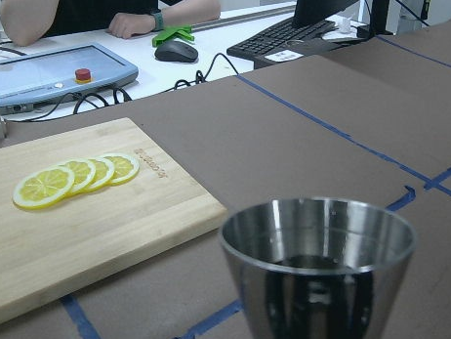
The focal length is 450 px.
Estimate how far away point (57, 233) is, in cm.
40.4
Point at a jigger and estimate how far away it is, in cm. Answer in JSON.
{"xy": [305, 261], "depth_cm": 13.2}
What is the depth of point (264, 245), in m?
0.129
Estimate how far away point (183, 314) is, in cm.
36.0
